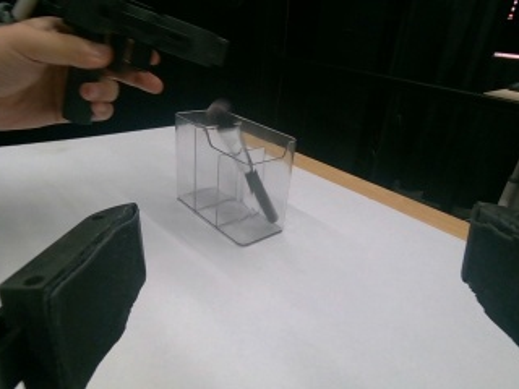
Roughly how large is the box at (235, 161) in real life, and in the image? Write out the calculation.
Actual size ≈ 13.9 cm
Opposite edges: (235, 115), (235, 242)
Size in the image = 242 - 115 = 127 px
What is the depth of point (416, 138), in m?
2.094
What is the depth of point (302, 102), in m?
1.702
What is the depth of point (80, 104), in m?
0.299
